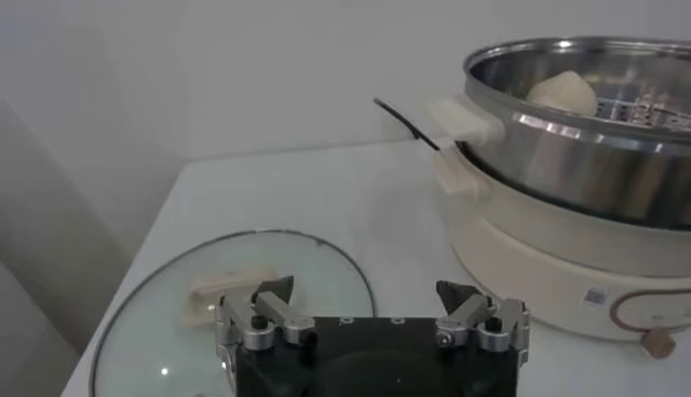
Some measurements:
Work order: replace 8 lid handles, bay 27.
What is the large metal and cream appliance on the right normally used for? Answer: It is normally used for steaming or cooking food.
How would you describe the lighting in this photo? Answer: The lighting is rather dim and grey, though the main objects can still be made out.
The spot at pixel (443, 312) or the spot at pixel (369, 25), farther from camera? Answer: The spot at pixel (369, 25).
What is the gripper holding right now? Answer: Nothing
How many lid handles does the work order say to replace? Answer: 8 lid handles
